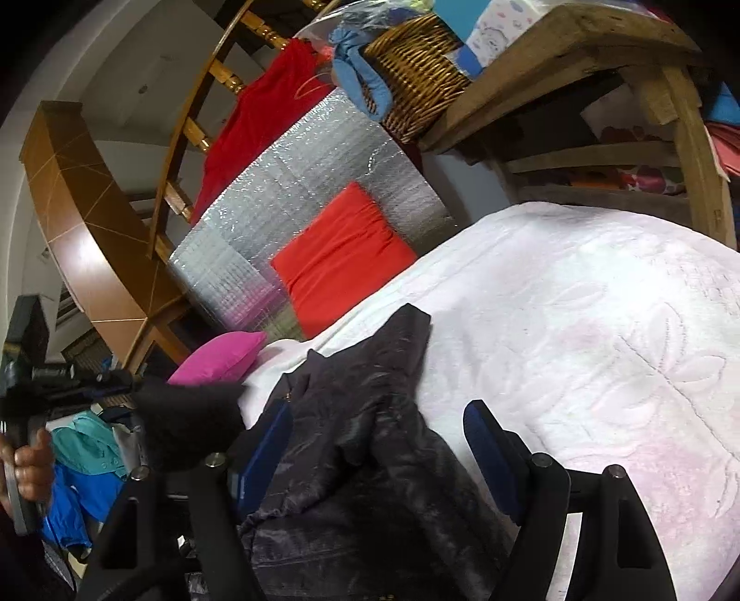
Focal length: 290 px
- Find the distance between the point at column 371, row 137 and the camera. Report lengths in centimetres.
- ~75.2 cm
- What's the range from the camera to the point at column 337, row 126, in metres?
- ~0.733 m
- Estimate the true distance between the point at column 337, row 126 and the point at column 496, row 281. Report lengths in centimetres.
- ~74.8 cm
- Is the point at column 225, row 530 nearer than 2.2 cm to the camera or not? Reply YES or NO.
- NO
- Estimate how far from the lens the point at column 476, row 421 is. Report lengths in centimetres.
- ~9.8 cm
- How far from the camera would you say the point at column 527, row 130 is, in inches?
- ~24.8 in
